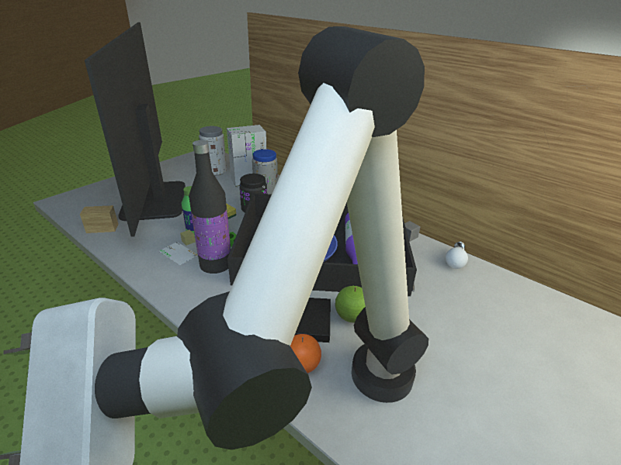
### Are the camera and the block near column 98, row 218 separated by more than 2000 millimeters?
No

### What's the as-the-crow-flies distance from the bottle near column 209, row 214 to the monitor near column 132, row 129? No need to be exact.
344 millimeters

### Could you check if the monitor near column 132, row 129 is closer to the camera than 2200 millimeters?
Yes

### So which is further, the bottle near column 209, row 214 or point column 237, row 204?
Point column 237, row 204

